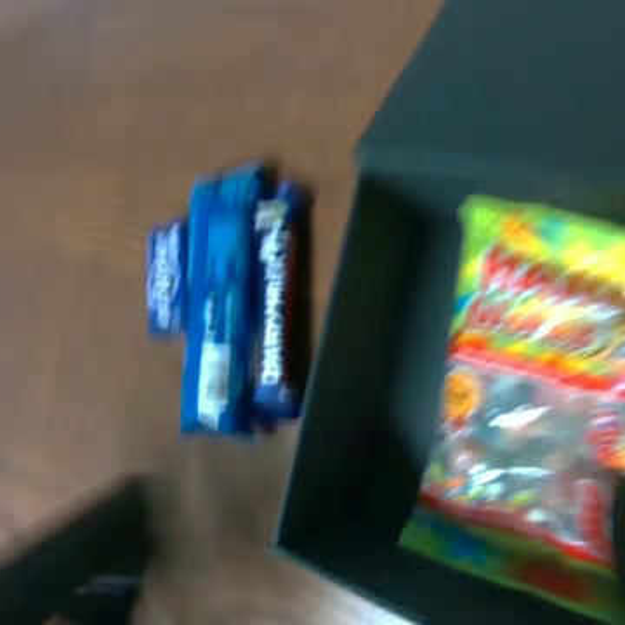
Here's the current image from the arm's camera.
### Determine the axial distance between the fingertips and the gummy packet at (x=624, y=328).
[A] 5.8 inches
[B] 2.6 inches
[A]

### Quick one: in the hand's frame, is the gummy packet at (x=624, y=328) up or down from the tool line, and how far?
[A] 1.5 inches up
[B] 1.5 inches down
[B]

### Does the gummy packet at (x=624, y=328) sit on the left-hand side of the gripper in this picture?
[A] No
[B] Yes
[A]

